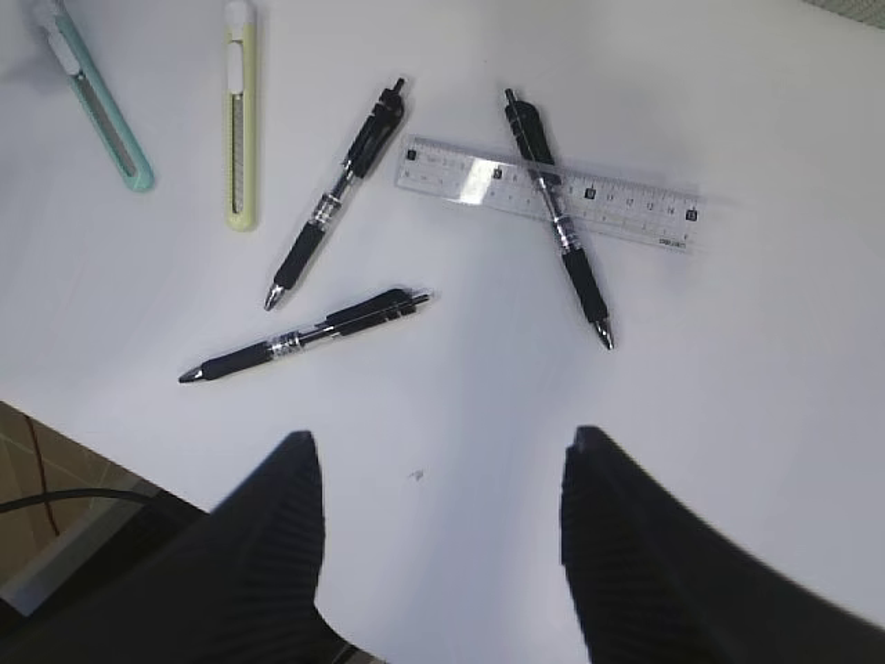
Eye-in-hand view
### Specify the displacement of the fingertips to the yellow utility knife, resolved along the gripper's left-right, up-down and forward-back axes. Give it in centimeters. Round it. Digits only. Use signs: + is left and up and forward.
[+11, +1, +30]

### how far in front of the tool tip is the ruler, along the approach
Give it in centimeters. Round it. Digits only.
23

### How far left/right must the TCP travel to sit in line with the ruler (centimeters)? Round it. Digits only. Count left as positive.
-10

